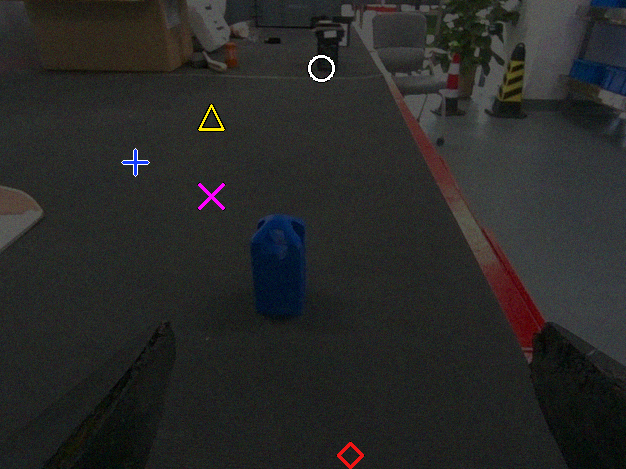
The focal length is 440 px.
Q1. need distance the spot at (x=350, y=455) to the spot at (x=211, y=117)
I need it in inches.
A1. 34.7

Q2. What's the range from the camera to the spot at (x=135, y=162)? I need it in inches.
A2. 30.8

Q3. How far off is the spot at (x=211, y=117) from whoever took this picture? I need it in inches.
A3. 40.2

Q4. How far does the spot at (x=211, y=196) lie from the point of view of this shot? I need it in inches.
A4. 26.2

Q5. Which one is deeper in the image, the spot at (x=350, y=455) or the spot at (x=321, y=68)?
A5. spot at (x=321, y=68)

